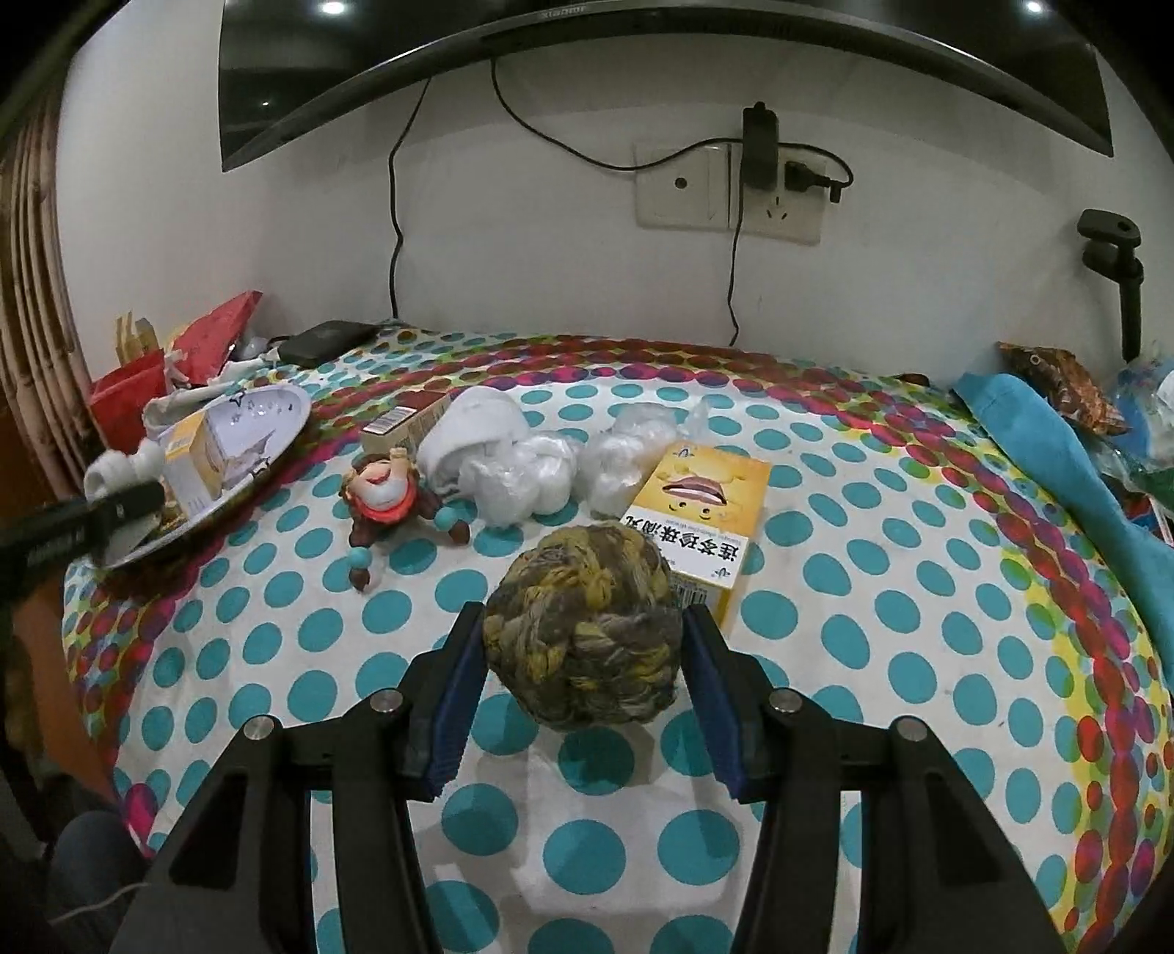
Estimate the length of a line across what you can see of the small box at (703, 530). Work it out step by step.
Physical size ~ 4.9 cm
Edges: (632, 505), (747, 546)
Size in the image = sqrt((747 - 632)**2 + (546 - 505)**2) = 122 px
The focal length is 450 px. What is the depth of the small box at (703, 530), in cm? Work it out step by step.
Distance from the camera = focal length * physical size / size in the image = 450 * 4.9 / 122 = 18.1 cm
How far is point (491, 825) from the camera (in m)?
0.111
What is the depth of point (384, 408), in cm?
34.6
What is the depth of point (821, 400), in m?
0.317
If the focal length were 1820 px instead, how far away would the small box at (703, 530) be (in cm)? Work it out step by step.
Distance from the camera = focal length * physical size / size in the image = 1820 * 4.9 / 122 = 73.1 cm
